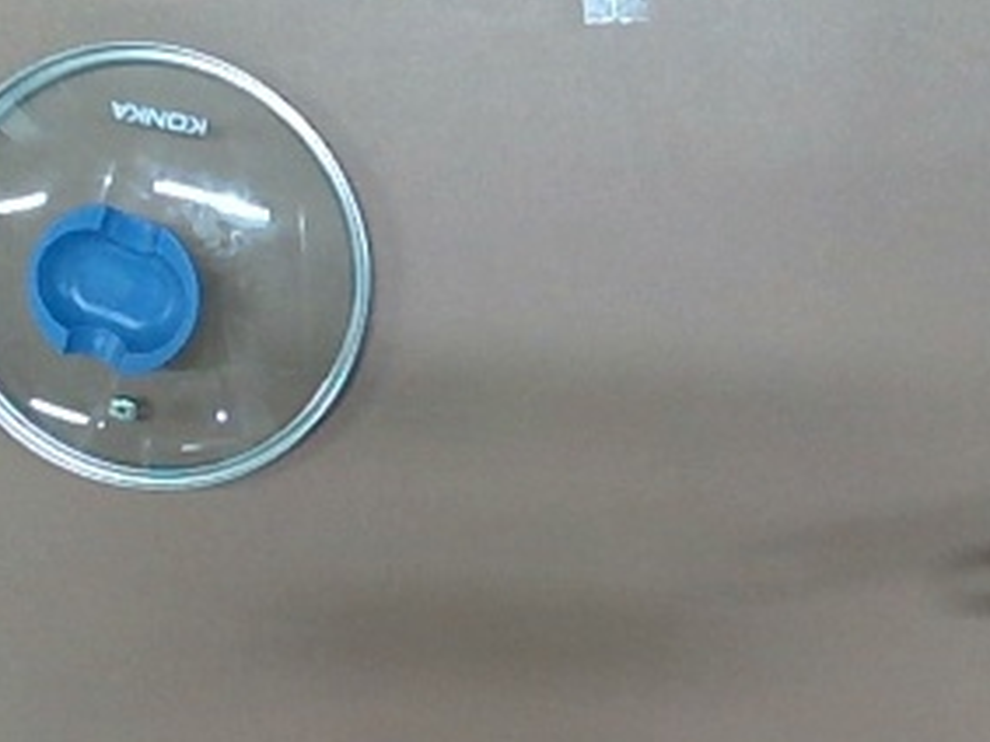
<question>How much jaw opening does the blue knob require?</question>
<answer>approx. 6.4 cm</answer>
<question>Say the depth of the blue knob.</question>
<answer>approx. 49.6 cm</answer>
